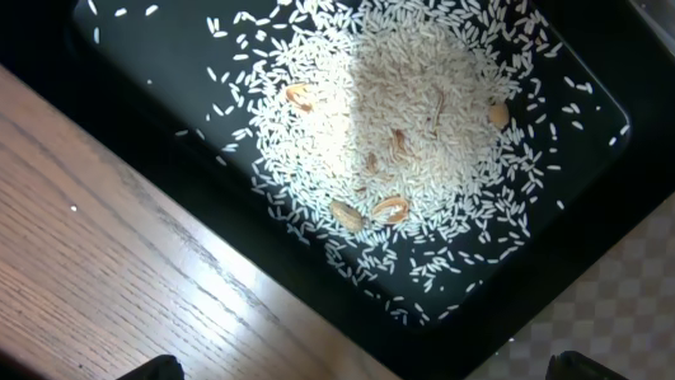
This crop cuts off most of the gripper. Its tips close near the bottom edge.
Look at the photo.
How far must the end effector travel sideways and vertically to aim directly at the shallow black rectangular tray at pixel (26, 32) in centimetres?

Left 14.8 cm, up 7.1 cm

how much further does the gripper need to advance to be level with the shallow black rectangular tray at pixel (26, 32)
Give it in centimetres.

12.8 cm

